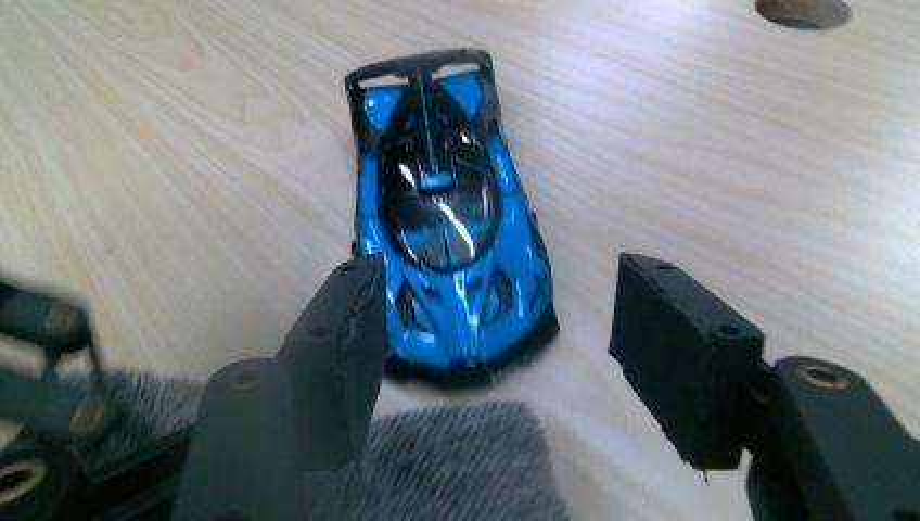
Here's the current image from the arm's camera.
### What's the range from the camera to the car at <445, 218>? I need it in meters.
0.169 meters

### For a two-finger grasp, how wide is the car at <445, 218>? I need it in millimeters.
65 millimeters

